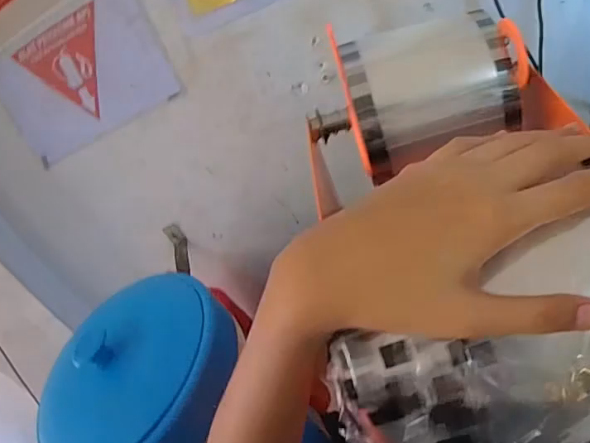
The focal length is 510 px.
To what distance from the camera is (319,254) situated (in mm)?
204

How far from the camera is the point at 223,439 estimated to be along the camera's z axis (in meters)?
0.30

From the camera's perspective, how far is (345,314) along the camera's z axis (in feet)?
0.65

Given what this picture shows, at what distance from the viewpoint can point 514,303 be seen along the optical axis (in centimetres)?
17.3

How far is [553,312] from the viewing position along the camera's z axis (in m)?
0.17

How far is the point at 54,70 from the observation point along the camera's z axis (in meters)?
0.74

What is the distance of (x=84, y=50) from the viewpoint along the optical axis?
720 mm
